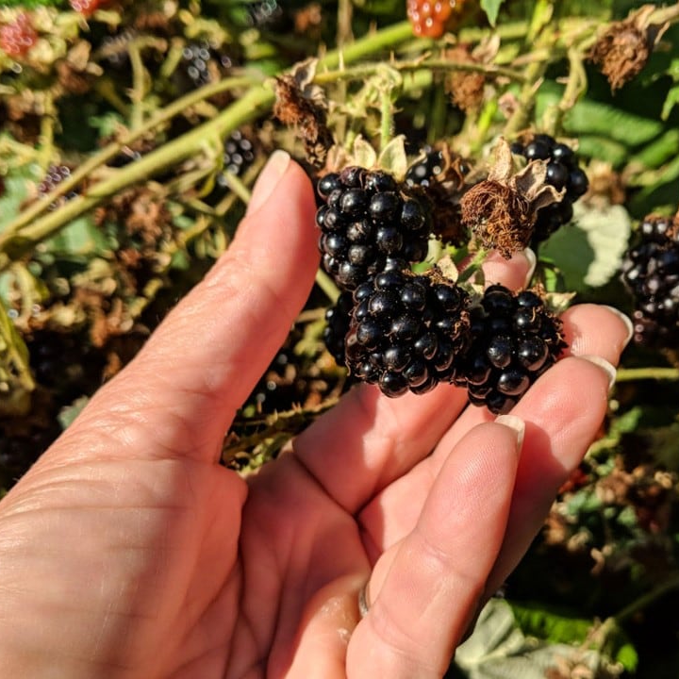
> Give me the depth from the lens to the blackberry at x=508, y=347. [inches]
7.2
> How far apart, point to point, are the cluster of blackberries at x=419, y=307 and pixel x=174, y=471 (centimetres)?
7.1
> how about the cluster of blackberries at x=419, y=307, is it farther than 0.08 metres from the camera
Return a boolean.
True
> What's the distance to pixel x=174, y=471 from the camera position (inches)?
8.1
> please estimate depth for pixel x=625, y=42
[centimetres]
21.5
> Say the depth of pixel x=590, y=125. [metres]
0.275
